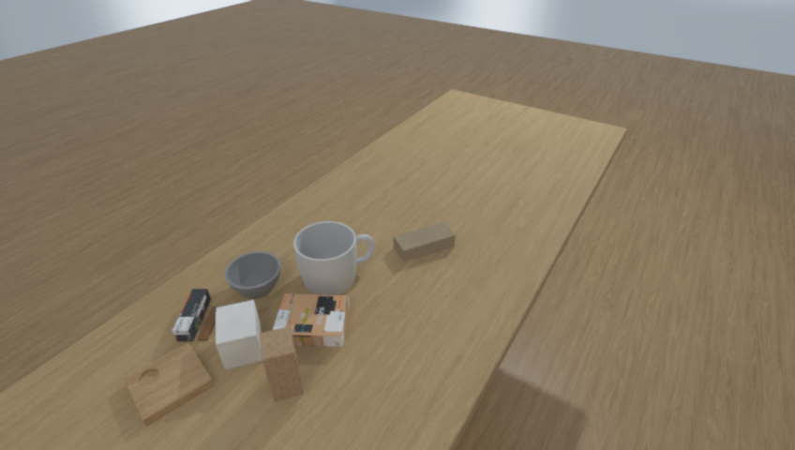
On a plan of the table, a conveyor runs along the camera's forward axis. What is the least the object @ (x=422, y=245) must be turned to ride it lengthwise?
66 degrees.
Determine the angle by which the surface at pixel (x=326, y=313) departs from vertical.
90 degrees.
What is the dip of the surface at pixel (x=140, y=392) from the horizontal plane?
0 degrees.
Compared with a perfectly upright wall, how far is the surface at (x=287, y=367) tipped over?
0 degrees.
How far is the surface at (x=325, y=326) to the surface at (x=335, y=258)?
9.8cm.
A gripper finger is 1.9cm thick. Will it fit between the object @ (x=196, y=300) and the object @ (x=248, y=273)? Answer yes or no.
Yes.
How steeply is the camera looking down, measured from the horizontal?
37 degrees.
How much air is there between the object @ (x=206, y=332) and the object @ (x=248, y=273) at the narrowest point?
3.1cm.
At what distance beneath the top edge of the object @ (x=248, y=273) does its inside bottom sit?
3.3cm.
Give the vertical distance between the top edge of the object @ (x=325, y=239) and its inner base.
7.9cm.
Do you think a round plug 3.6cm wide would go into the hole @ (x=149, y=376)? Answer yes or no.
No.
